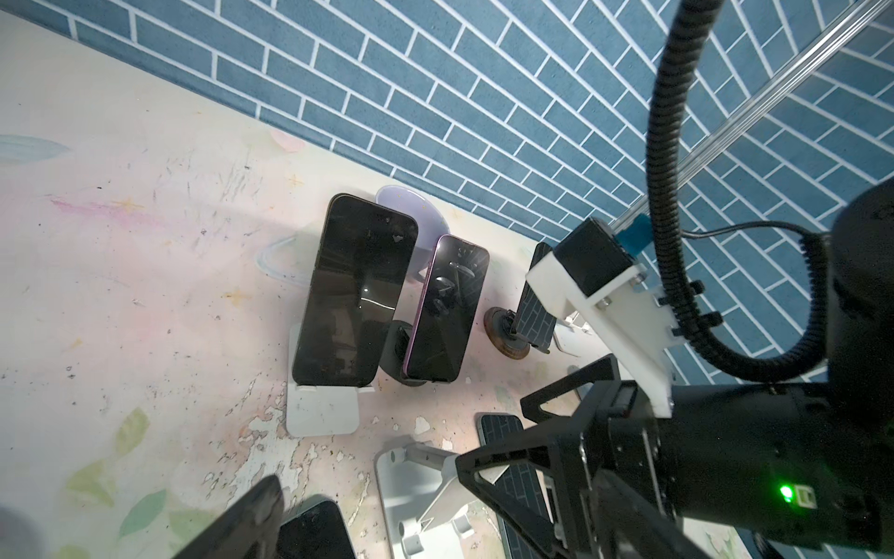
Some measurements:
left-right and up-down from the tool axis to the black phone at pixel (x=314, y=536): left: 3.6 inches, then down: 6.6 inches
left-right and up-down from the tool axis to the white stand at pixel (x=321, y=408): left: 4.1 inches, then down: 4.9 inches
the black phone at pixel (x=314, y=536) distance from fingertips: 8.2 inches
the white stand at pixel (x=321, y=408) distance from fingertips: 9.1 inches
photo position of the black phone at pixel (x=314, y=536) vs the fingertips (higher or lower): lower
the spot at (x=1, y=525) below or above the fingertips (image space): below
